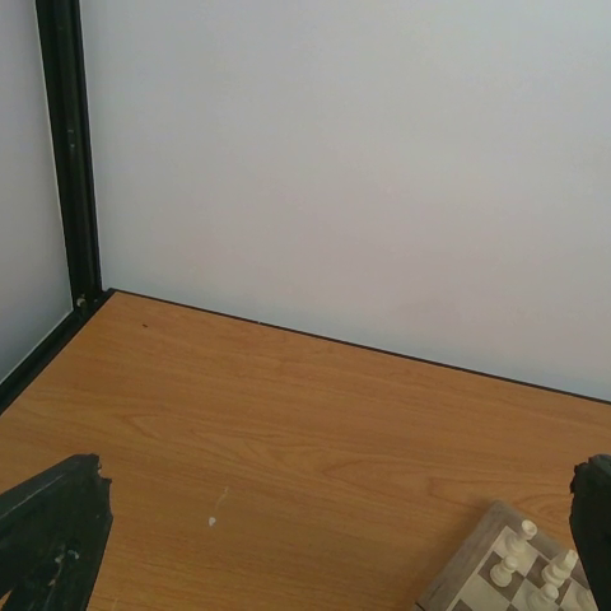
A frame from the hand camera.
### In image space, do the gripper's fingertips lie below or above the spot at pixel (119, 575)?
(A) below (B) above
B

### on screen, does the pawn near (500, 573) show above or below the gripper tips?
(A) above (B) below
B

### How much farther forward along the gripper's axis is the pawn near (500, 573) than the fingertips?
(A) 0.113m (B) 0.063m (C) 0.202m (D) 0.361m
C

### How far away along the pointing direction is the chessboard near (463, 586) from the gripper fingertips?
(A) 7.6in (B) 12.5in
A

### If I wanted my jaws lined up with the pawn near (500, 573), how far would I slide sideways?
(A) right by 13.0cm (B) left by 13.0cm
A

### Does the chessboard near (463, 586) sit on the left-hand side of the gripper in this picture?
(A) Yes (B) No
B

